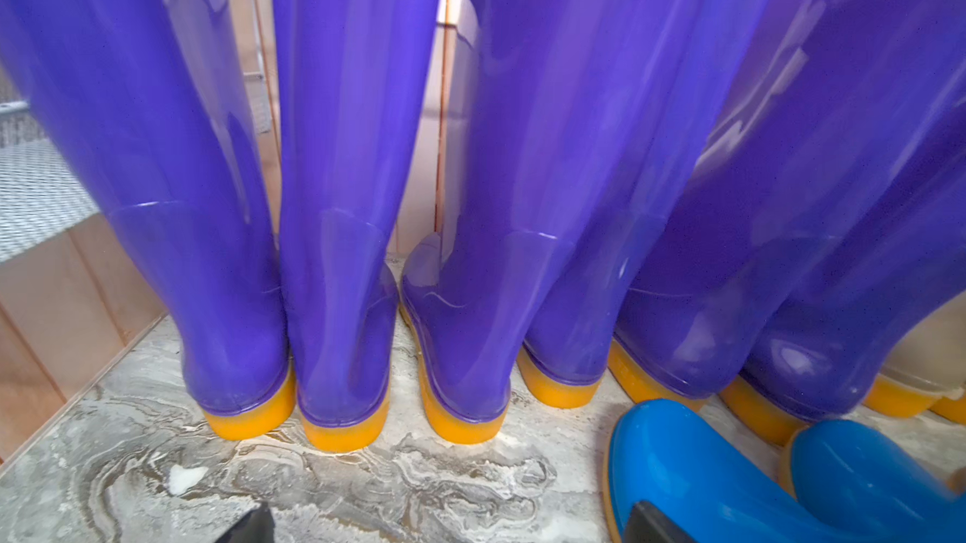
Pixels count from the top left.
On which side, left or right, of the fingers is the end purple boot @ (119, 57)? left
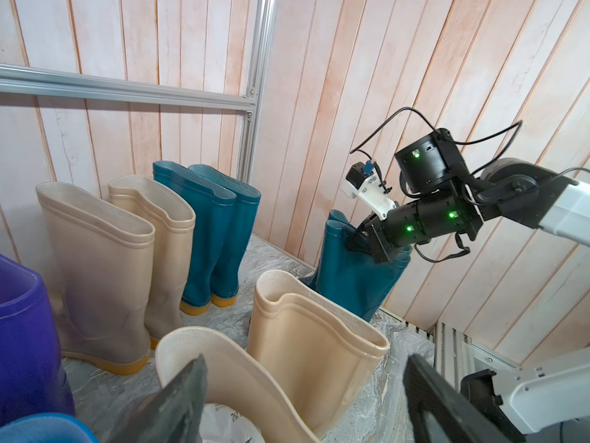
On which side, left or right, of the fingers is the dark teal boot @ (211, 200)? left
